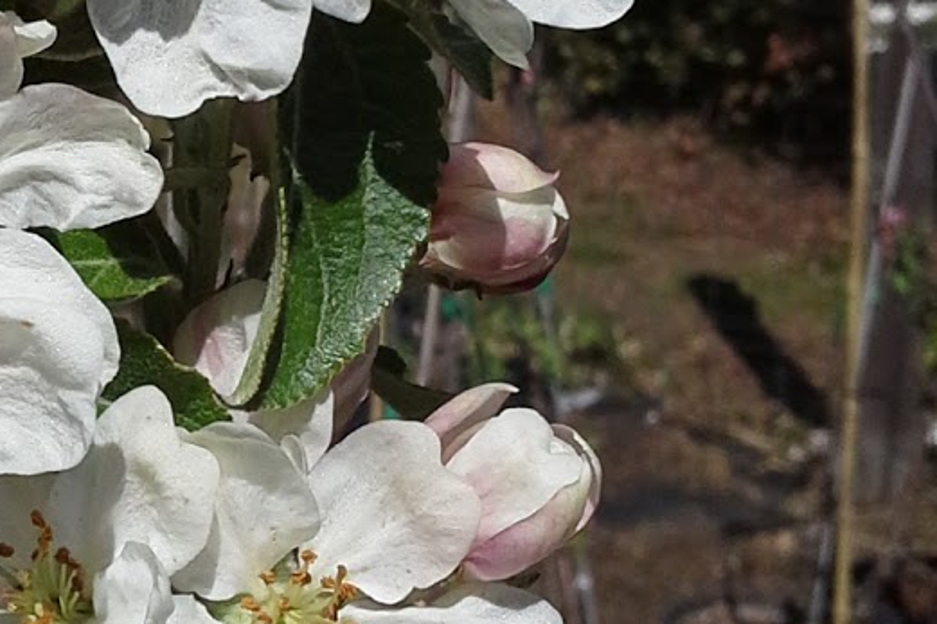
What's the camera depth reading for the green leaf at [351, 193]? Answer in a sentence.

The camera sees the green leaf at [351, 193] at a depth of 28.2 cm.

